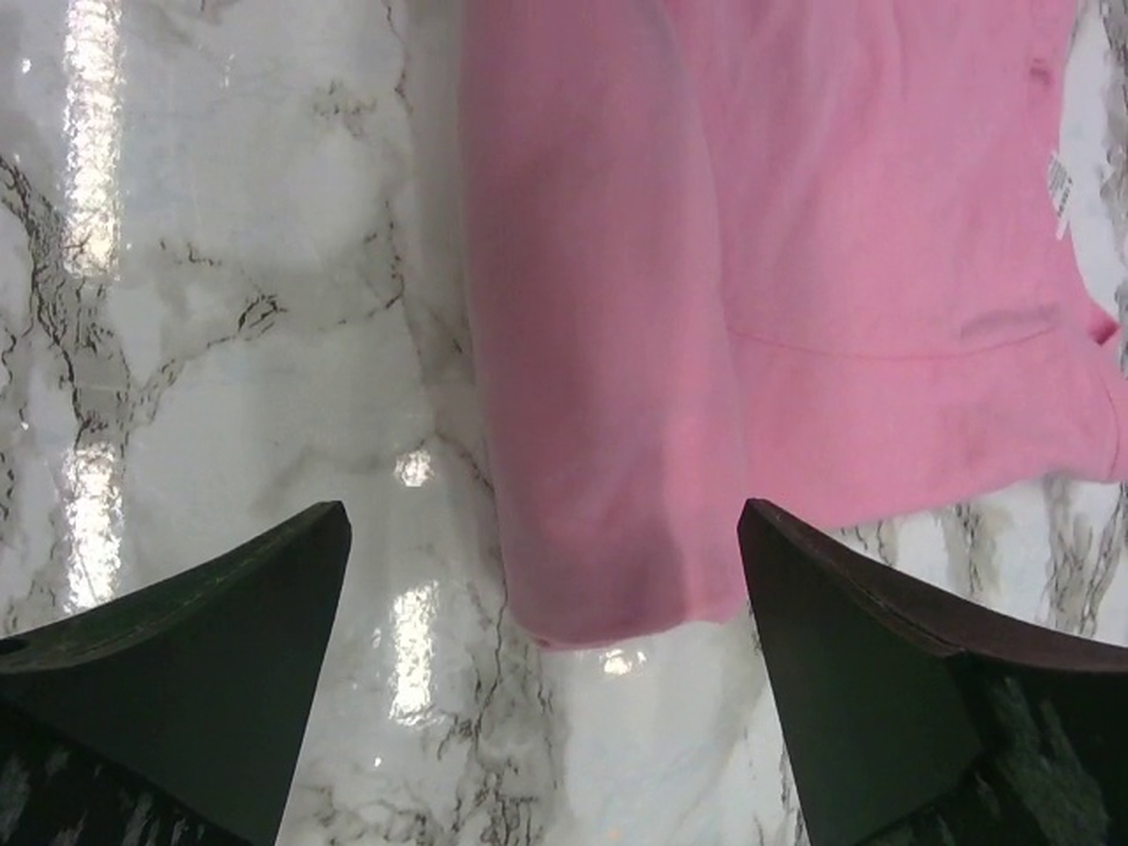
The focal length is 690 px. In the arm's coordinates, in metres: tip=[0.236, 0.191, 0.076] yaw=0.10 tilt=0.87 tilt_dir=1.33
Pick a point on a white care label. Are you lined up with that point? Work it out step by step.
White care label: pixel (1060, 177)
Where the gripper would land if it went straight down: (506, 499)
Error right in the image: about 0.254 m
Error up in the image: about 0.113 m
Image right, in the arm's axes = (cos(yaw), sin(yaw)) = (cos(0.10), sin(0.10)) = (0.995, 0.100)
Image up, in the arm's axes = (-sin(yaw), cos(yaw)) = (-0.100, 0.995)
Move = error right * image right + error up * image up = 0.254 * (0.995, 0.100) + 0.113 * (-0.100, 0.995) = (0.241, 0.138) m
Target = tip + move = (0.236, 0.191) + (0.241, 0.138) = (0.477, 0.329) m
Length of the move = sqrt(0.241^2 + 0.138^2) = 0.278 m
Lined up (within 0.02 m)? 0.278 >= 0.02, so no
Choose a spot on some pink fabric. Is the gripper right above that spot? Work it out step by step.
Pink fabric: pixel (772, 272)
Where the gripper would land if it went straight down: (506, 499)
Error right in the image: about 0.108 m
Error up in the image: about 0.067 m
Image right, in the arm's axes = (cos(yaw), sin(yaw)) = (cos(0.10), sin(0.10)) = (0.995, 0.100)
Image up, in the arm's axes = (-sin(yaw), cos(yaw)) = (-0.100, 0.995)
Move = error right * image right + error up * image up = 0.108 * (0.995, 0.100) + 0.067 * (-0.100, 0.995) = (0.101, 0.077) m
Target = tip + move = (0.236, 0.191) + (0.101, 0.077) = (0.337, 0.268) m
Length of the move = sqrt(0.101^2 + 0.077^2) = 0.127 m
Lined up (within 0.02 m)? 0.127 >= 0.02, so no
